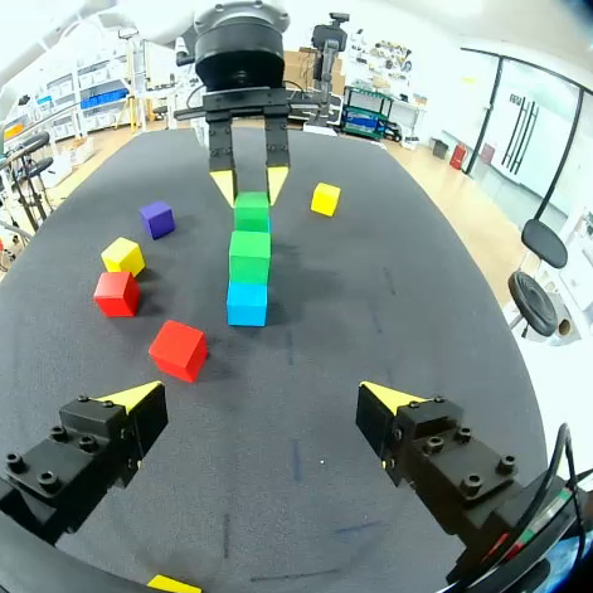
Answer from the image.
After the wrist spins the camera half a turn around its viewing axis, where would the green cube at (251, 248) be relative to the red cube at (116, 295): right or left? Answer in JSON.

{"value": "left"}

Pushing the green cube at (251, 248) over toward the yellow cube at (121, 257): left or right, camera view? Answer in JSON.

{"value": "left"}

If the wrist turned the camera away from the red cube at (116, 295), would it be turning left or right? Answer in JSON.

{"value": "right"}

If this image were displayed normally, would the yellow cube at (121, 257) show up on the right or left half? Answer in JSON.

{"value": "left"}

